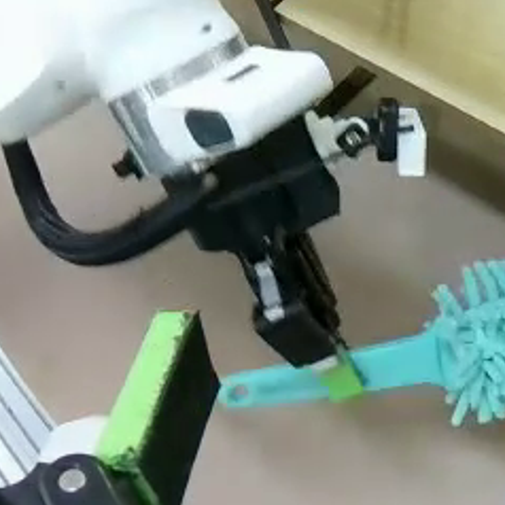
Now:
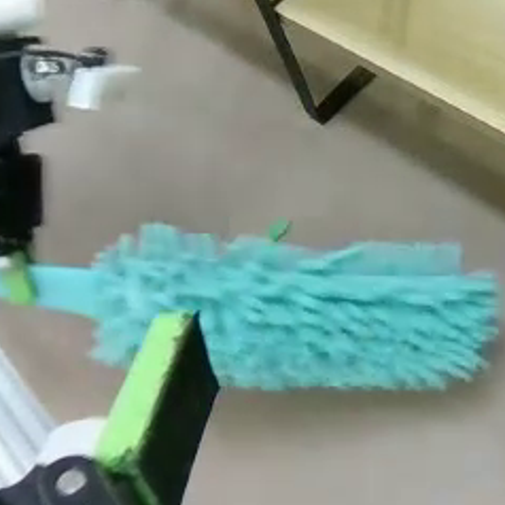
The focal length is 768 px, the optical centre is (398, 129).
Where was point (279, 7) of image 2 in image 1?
[278, 7]
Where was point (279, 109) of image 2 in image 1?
hidden
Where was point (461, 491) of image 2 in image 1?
[461, 490]
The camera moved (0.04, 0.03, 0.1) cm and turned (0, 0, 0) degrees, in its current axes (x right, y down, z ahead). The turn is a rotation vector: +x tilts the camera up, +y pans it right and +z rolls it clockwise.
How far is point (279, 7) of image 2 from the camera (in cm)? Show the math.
In image 1: (278, 7)
Lens distortion: small
Corrected for the turn = (278, 7) rotated by (0, 0, 0) degrees = (278, 7)
Parallax in x = 278 - 279 = -1 px, too small to triangulate
Estimated depth ≈ 66.3 cm
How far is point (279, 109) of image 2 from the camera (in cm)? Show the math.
In image 1: hidden, so can't triangulate
Estimated depth ≈ 80.8 cm
